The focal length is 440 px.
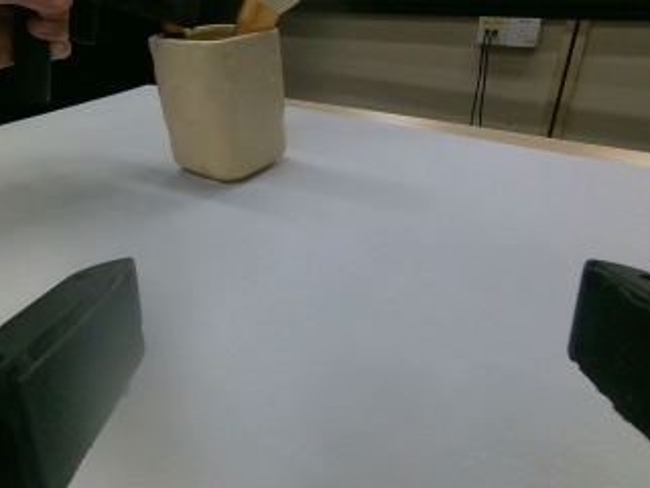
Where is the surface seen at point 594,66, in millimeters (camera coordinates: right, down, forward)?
(763, -504, 1260)

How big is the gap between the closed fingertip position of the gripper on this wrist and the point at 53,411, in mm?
70

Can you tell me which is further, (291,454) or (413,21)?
(413,21)

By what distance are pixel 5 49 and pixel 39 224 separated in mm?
129

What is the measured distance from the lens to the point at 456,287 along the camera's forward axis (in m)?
0.24

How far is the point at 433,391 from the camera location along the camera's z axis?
0.18 metres

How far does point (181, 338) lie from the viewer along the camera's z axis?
0.21 meters

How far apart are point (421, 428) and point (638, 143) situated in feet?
4.82

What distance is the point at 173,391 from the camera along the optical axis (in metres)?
0.18

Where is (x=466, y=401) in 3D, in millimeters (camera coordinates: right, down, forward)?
(57, 63, 178)

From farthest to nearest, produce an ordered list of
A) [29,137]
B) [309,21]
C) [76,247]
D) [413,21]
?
[309,21], [413,21], [29,137], [76,247]

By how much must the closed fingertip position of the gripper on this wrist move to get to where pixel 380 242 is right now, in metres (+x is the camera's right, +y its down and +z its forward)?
(0.029, -0.007, 0.167)

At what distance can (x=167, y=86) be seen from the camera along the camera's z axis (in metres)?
0.33

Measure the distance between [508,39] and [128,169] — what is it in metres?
1.28

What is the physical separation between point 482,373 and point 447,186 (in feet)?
0.61

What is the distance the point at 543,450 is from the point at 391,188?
221 mm

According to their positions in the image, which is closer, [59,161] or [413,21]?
[59,161]

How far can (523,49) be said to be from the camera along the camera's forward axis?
131.8 centimetres

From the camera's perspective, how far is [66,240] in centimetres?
29.1

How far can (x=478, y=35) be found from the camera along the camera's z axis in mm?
1350

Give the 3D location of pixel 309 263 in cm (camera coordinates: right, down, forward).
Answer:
(-0.9, 1.1, 26.3)

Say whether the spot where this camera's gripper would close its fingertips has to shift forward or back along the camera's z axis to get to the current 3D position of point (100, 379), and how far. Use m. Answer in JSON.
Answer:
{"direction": "back", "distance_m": 0.038}

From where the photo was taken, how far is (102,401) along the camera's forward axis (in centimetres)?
7.5

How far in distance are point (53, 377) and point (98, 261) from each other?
23.1 cm

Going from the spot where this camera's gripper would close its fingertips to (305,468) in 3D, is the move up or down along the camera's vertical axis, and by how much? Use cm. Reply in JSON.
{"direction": "down", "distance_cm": 7.3}

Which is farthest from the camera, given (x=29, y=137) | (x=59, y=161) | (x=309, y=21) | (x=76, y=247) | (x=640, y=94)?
(x=309, y=21)

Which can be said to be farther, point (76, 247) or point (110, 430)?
point (76, 247)
